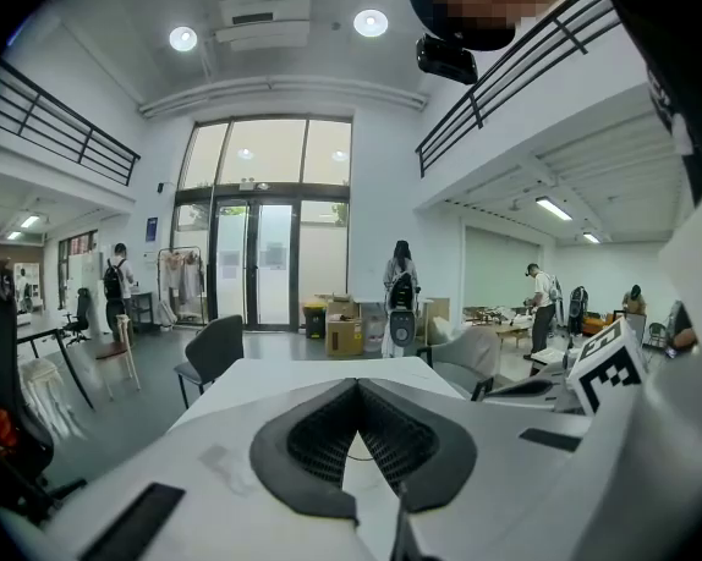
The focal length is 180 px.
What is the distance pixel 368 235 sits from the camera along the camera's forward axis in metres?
3.14

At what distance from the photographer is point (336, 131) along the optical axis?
318.2 cm

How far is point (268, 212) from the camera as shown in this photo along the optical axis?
2988 millimetres

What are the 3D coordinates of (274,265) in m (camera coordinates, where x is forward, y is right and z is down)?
(3.028, -1.304, -0.258)

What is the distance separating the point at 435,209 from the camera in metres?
3.26

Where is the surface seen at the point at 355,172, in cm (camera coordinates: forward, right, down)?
(308.1, 7.5, -194.0)

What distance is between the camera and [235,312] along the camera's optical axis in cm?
291.7

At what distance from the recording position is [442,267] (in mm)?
3309

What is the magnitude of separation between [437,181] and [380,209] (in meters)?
1.04

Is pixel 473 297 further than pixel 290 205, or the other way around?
pixel 473 297

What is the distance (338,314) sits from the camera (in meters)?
2.60

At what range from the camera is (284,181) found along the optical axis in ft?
9.88

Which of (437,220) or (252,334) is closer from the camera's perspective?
(252,334)

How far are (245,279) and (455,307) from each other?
3970mm

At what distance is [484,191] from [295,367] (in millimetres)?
3607

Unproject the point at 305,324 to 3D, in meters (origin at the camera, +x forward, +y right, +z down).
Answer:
(2.844, -0.731, 0.700)

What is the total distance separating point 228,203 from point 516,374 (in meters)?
5.33

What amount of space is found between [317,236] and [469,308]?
3.36 m

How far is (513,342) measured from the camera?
2984 mm

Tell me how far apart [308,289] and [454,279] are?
109.43 inches
